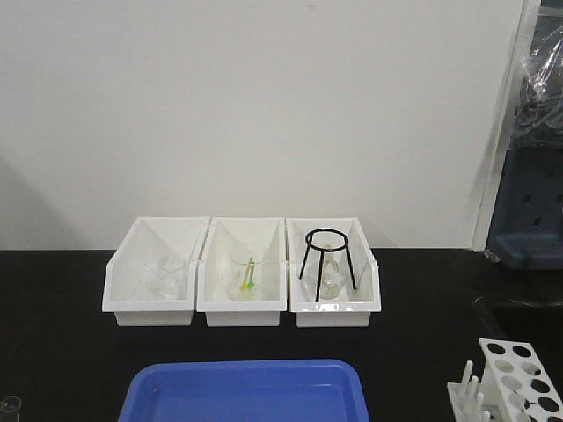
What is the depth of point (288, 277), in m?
0.75
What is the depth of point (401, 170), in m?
0.94
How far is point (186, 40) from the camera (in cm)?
84.1
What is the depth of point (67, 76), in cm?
86.1
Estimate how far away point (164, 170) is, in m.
0.94
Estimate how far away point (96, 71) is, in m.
0.86
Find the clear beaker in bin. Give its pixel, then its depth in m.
(246, 280), 0.861 m
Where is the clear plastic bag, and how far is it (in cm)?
(538, 118), 81.4 cm
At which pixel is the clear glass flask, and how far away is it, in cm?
(331, 271), 85.1 cm
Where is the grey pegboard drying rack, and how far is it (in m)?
(526, 232), 0.977 m
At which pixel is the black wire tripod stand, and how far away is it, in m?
(309, 243), 0.933 m
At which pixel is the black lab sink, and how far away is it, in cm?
(489, 320), 80.0 cm
